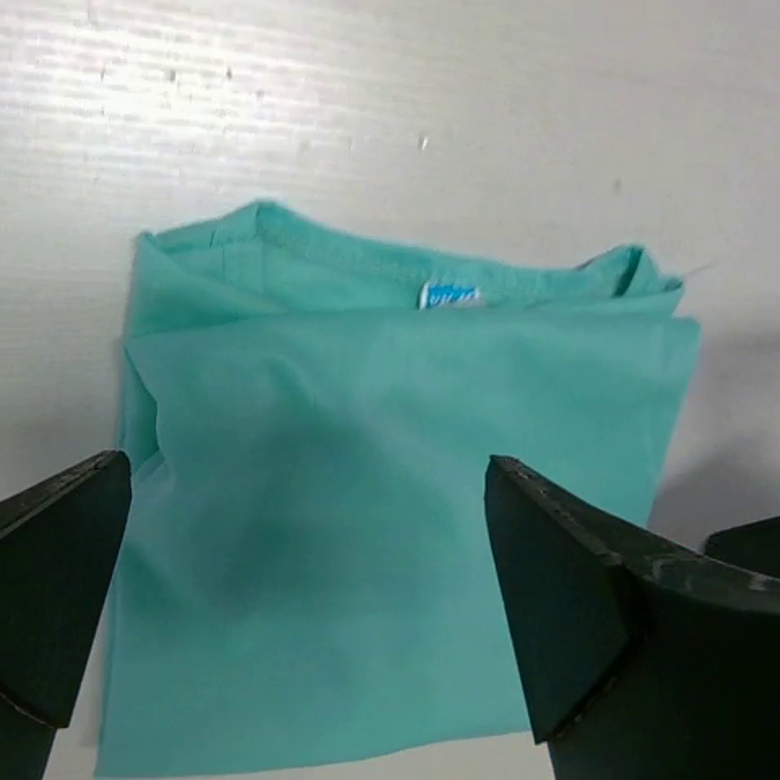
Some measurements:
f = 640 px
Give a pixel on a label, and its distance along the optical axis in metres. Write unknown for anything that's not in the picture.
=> (449,296), 0.253 meters
